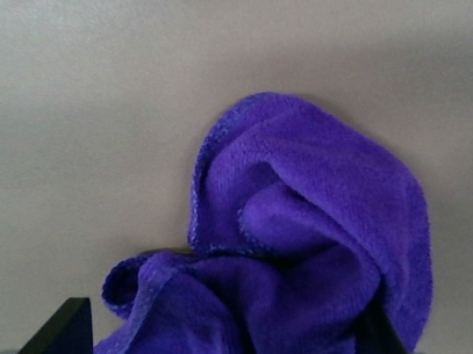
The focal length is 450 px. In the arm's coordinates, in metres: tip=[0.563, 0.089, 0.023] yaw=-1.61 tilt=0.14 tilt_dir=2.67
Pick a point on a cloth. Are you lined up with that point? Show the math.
Cloth: at (308, 217)
Spot straight below the gripper: (228, 310)
Gap right in the picture ~ 0.028 m
Gap up in the picture ~ 0.037 m
Picture right, in the arm's axes = (cos(yaw), sin(yaw)) = (cos(-1.61), sin(-1.61)) = (-0.039, -0.999)
Picture up, in the arm's axes = (-sin(yaw), cos(yaw)) = (0.999, -0.039)
Move = gap right * picture right + gap up * picture up = 0.028 * (-0.039, -0.999) + 0.037 * (0.999, -0.039) = (0.036, -0.029) m
Goal = tip + move = (0.563, 0.089) + (0.036, -0.029) = (0.599, 0.060) m
Distance to move = sqrt(0.036**2 + (-0.029)**2) = 0.046 m
Lined up (within 0.02 m)? 0.046 >= 0.02, so no
